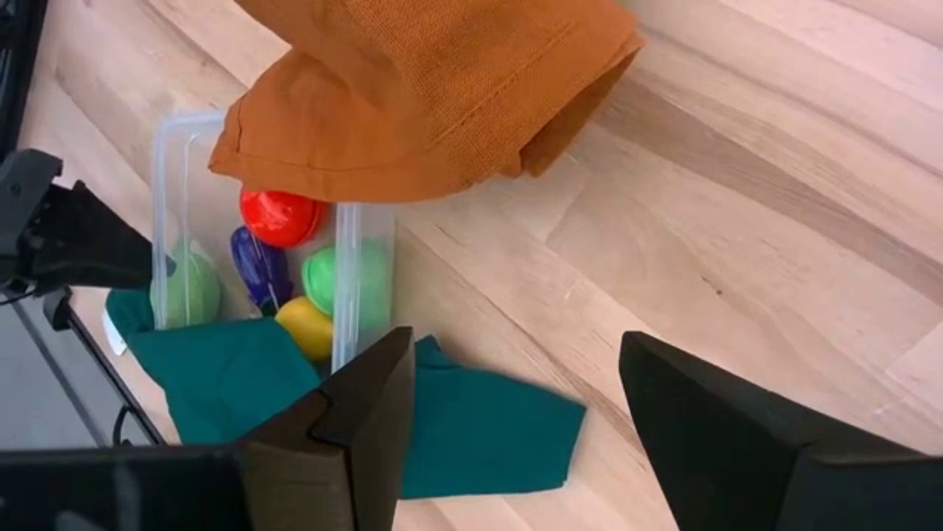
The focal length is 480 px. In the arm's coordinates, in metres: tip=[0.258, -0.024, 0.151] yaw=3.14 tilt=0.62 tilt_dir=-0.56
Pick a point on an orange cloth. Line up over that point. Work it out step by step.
Orange cloth: at (428, 95)
Going straight down, the gripper lands at: (651, 296)
Offset right in the image ≈ -0.015 m
Offset up in the image ≈ 0.056 m
Image right, in the arm's axes = (cos(yaw), sin(yaw)) = (cos(3.14), sin(3.14)) = (-1.000, 0.002)
Image up, in the arm's axes = (-sin(yaw), cos(yaw)) = (-0.002, -1.000)
Move = offset right * image right + offset up * image up = -0.015 * (-1.000, 0.002) + 0.056 * (-0.002, -1.000) = (0.015, -0.056) m
Goal = tip + move = (0.258, -0.024) + (0.015, -0.056) = (0.273, -0.080) m
Distance to move = sqrt(0.015^2 + (-0.056)^2) = 0.058 m
Lined up before the move (within 0.02 m)? 0.058 >= 0.02, so no
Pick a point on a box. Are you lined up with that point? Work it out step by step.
Box: at (198, 216)
Going straight down, the gripper lands at: (651, 296)
Offset right in the image ≈ -0.301 m
Offset up in the image ≈ 0.047 m
Image right, in the arm's axes = (cos(yaw), sin(yaw)) = (cos(3.14), sin(3.14)) = (-1.000, 0.002)
Image up, in the arm's axes = (-sin(yaw), cos(yaw)) = (-0.002, -1.000)
Move = offset right * image right + offset up * image up = -0.301 * (-1.000, 0.002) + 0.047 * (-0.002, -1.000) = (0.301, -0.048) m
Goal = tip + move = (0.258, -0.024) + (0.301, -0.048) = (0.559, -0.072) m
Distance to move = sqrt(0.301^2 + (-0.048)^2) = 0.305 m
Lined up (within 0.02 m)? 0.305 >= 0.02, so no
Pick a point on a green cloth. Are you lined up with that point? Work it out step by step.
Green cloth: at (495, 428)
Going straight down, the gripper lands at: (651, 296)
Offset right in the image ≈ -0.084 m
Offset up in the image ≈ -0.082 m
Image right, in the arm's axes = (cos(yaw), sin(yaw)) = (cos(3.14), sin(3.14)) = (-1.000, 0.002)
Image up, in the arm's axes = (-sin(yaw), cos(yaw)) = (-0.002, -1.000)
Move = offset right * image right + offset up * image up = -0.084 * (-1.000, 0.002) + (-0.082) * (-0.002, -1.000) = (0.084, 0.082) m
Goal = tip + move = (0.258, -0.024) + (0.084, 0.082) = (0.342, 0.058) m
Distance to move = sqrt(0.084^2 + 0.082^2) = 0.117 m
Lined up (within 0.02 m)? 0.117 >= 0.02, so no
